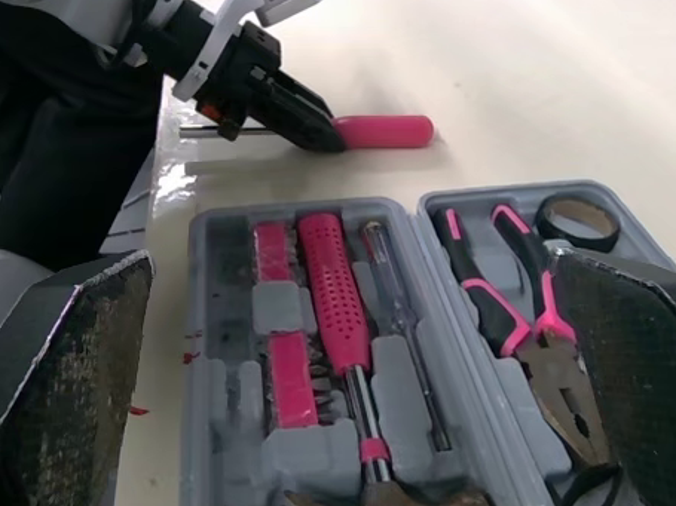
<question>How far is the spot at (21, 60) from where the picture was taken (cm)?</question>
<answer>76.8</answer>
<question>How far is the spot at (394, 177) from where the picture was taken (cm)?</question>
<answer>37.6</answer>
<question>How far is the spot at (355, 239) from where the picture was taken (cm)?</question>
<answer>32.1</answer>
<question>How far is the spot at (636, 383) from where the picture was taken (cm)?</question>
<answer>8.1</answer>
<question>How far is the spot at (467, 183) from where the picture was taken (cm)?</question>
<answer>37.3</answer>
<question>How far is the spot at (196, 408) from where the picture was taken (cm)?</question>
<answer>23.7</answer>
